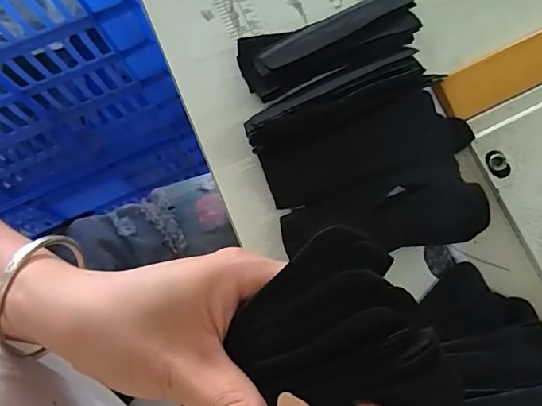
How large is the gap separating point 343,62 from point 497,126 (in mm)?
102

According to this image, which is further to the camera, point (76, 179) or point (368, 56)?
point (76, 179)

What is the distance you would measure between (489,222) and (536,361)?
0.083 m

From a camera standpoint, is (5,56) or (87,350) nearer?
(87,350)

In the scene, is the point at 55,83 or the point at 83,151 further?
the point at 83,151

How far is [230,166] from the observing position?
299 mm

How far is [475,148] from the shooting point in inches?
10.65

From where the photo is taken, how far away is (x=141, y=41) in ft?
1.728

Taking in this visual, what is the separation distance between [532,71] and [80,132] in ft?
1.789

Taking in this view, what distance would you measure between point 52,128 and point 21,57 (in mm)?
122

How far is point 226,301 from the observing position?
184 millimetres

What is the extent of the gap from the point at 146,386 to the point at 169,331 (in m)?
0.022

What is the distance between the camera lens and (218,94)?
31.4cm

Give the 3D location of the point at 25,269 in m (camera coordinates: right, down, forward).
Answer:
(-0.110, 0.031, 0.216)

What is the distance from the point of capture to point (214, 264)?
0.627 feet

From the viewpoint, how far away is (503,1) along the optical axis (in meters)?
0.313

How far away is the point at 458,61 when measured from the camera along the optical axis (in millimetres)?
301

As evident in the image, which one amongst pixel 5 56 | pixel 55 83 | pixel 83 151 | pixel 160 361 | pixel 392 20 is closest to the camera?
pixel 160 361

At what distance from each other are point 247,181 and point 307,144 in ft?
0.155

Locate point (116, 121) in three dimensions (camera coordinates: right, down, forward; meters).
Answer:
(-0.207, -0.108, 0.652)

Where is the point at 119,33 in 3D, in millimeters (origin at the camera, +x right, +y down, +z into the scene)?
(-155, -174, 505)

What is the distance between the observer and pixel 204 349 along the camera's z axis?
180 mm

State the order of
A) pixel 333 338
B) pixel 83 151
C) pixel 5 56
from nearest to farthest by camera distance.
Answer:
pixel 333 338, pixel 5 56, pixel 83 151
